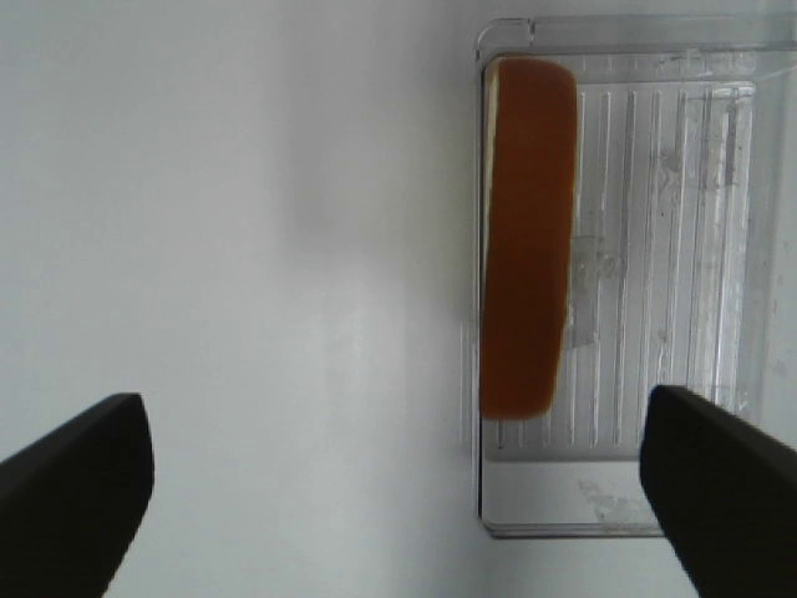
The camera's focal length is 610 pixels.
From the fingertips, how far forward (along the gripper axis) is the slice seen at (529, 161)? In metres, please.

About 0.109 m, forward only.

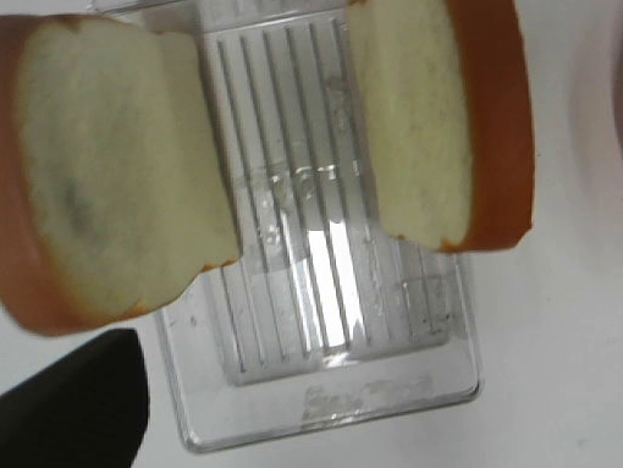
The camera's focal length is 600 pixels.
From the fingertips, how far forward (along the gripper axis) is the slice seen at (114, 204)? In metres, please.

About 0.084 m, forward only.

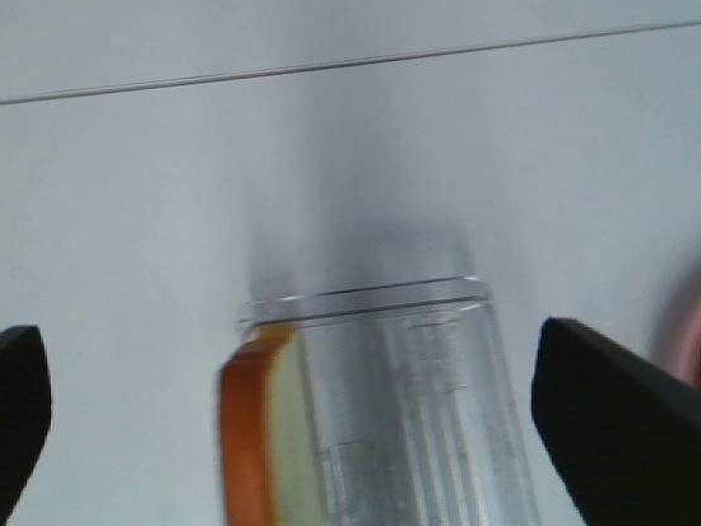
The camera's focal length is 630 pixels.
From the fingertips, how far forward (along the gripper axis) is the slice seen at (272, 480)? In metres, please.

About 0.090 m, forward only.

